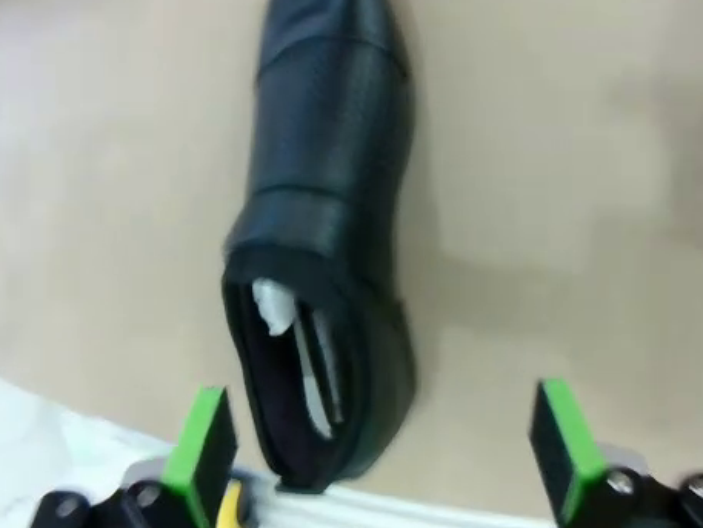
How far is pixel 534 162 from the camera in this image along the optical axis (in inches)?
10.27

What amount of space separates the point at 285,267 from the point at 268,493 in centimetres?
42.8

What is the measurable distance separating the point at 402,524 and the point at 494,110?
41.3cm

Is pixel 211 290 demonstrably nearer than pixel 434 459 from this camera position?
No

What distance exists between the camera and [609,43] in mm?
231

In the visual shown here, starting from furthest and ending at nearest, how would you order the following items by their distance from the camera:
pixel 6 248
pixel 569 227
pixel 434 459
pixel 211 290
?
1. pixel 6 248
2. pixel 211 290
3. pixel 434 459
4. pixel 569 227

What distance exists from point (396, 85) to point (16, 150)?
1.177ft

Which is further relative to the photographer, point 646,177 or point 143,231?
point 143,231

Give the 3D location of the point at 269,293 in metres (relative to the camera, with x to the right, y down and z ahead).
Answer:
(-0.036, 0.013, 0.246)

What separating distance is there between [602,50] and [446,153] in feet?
0.310

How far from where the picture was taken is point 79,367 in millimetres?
446

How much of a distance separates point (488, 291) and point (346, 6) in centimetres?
16.0

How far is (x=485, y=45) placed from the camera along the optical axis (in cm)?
25.6

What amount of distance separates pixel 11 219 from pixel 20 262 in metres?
0.040

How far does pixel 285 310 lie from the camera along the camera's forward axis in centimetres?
25.2

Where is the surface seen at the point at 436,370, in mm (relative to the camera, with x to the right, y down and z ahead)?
(47, 60, 308)

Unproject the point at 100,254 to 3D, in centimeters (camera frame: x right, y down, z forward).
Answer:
(-19.2, -0.6, 40.0)

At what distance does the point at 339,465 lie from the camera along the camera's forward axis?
0.797 feet

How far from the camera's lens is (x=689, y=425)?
0.256m

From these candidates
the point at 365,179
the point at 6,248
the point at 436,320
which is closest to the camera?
the point at 365,179

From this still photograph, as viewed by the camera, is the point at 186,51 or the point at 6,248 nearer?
the point at 186,51

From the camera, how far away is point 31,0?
1.244 ft

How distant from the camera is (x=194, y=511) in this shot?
0.293ft
